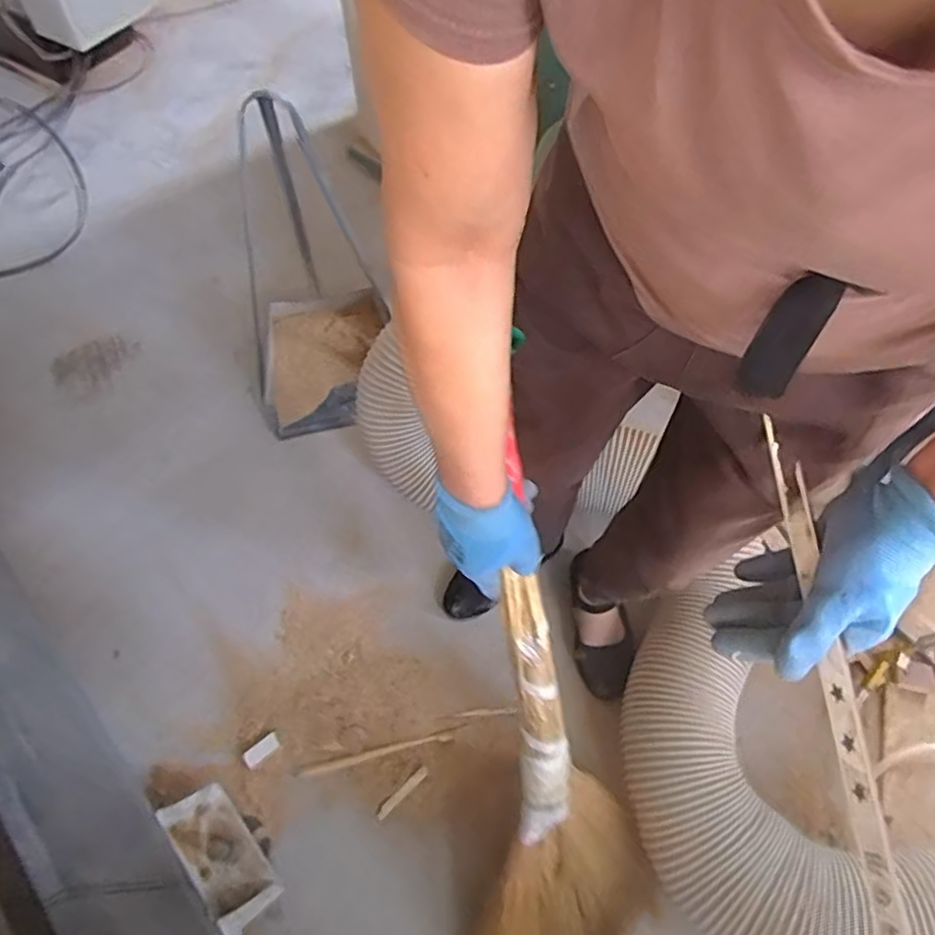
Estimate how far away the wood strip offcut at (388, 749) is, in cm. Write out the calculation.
Edges: (296, 775), (457, 732)
Actual size ~ 26.4 cm
Size in the image = sqrt((457 - 296)**2 + (775 - 732)**2) = 167 px
Focal length ~ 670 px
Depth = focal length * actual size / size in the image = 670 * 26.4 / 167 = 105.9 cm
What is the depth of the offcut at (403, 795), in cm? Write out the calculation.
Edges: (426, 767), (377, 818)
Actual size ~ 11.0 cm
Size in the image = sqrt((426 - 377)**2 + (818 - 767)**2) = 71 px
Depth = focal length * actual size / size in the image = 670 * 11.0 / 71 = 103.8 cm
